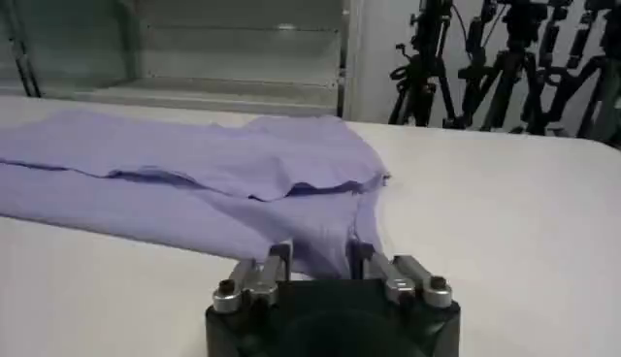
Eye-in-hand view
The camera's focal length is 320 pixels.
Report the depth value at the surface at <485, 123>.
=> 1.02 m
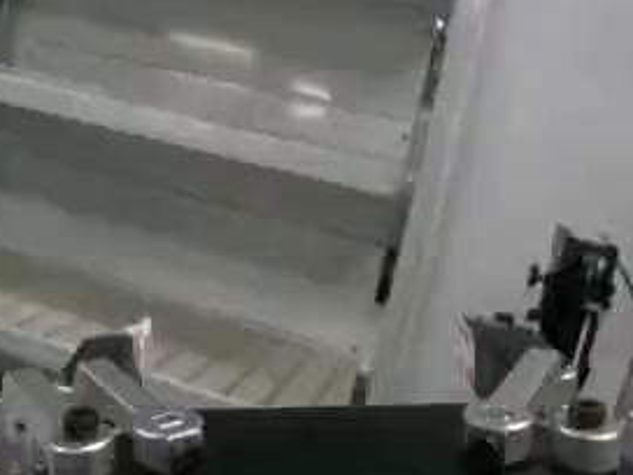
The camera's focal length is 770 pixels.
Report the depth value at the surface at <331, 161>.
=> 1.02 m
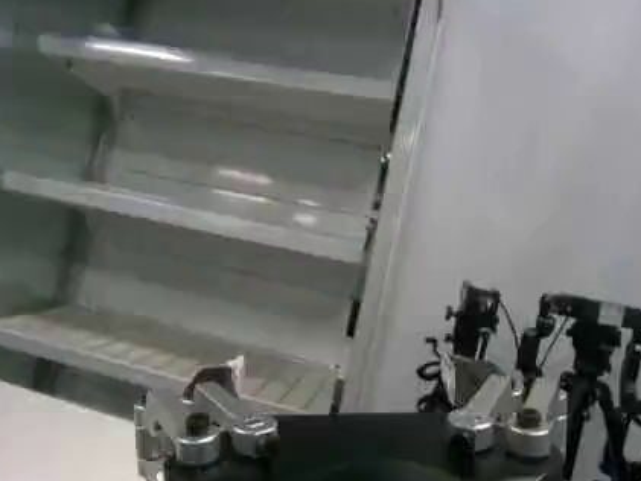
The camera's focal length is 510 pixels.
Report the depth value at the surface at <119, 128>.
=> 1.58 m
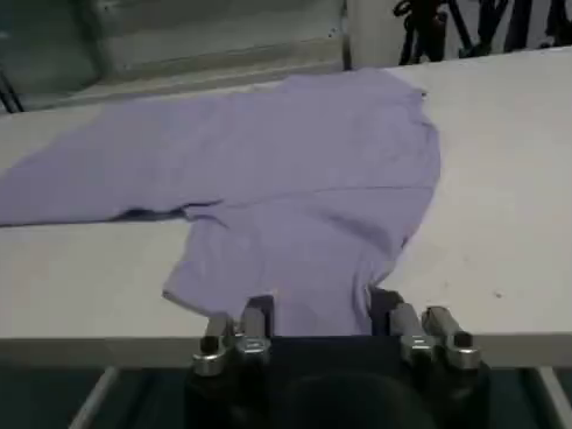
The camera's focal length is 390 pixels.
Report the depth value at the surface at <494, 237>.
=> 0.24 m
